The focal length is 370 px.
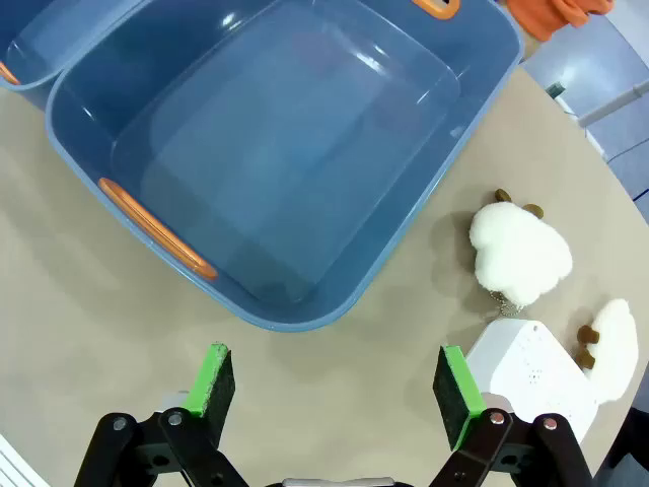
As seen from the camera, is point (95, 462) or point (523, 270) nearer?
point (95, 462)

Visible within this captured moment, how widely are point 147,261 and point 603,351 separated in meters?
0.394

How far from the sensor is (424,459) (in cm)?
25.2

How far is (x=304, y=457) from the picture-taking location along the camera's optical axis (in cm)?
23.8

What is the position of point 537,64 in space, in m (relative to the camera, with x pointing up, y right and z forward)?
(0.899, 1.026, 1.403)

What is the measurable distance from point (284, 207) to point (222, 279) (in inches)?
2.67

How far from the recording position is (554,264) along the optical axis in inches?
9.94

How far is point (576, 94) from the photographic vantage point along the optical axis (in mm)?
1418

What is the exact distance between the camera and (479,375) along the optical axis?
237 millimetres

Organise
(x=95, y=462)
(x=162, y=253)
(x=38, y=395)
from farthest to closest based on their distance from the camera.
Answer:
1. (x=38, y=395)
2. (x=162, y=253)
3. (x=95, y=462)

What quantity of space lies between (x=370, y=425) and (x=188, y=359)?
14.0 cm

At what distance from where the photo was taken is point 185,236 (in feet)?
0.767

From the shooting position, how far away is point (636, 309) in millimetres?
315

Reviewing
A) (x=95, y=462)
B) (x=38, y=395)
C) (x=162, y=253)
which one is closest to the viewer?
(x=95, y=462)

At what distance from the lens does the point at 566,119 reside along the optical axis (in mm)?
326

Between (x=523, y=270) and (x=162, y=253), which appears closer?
(x=162, y=253)

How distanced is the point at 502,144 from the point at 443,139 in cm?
11.5

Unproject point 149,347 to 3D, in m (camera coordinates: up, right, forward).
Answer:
(-0.067, -0.122, 0.230)

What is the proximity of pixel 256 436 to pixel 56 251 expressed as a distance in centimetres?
20.2

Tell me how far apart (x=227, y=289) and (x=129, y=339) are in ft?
0.355

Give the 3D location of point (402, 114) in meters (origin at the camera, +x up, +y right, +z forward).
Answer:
(0.108, 0.061, 0.273)

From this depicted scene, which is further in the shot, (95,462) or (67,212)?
(67,212)

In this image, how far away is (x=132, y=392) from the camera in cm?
22.3
